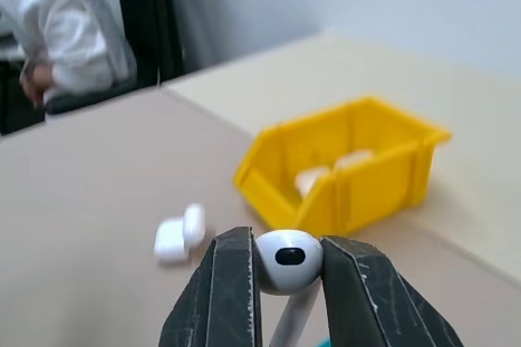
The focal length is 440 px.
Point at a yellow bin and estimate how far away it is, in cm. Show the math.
Position in the image: (355, 195)
Opposite edges: (248, 200), (450, 136)
Size in the image = sqrt((450 - 248)^2 + (200 - 136)^2) = 212 px
Real size ≈ 18.8 cm
Distance = focal length * real size / size in the image = 440 * 18.8 / 212 = 39.0 cm
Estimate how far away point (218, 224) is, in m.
0.430
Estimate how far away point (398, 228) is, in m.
0.397
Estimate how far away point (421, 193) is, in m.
0.409
